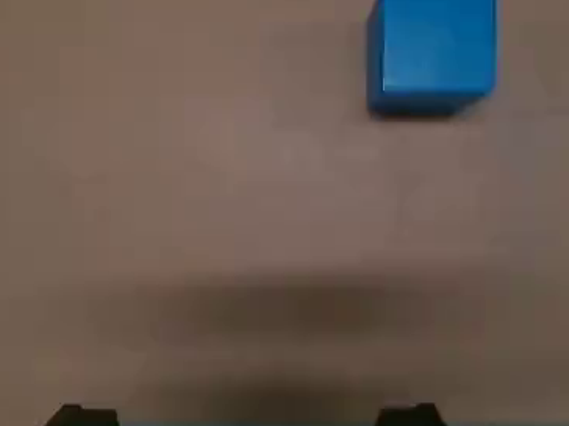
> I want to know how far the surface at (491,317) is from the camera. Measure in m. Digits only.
0.300
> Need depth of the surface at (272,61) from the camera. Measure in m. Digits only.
0.304
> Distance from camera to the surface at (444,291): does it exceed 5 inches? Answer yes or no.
Yes
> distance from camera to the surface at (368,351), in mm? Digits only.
302
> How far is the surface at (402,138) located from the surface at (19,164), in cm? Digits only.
19.4
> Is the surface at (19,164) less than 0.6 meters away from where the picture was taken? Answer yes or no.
Yes
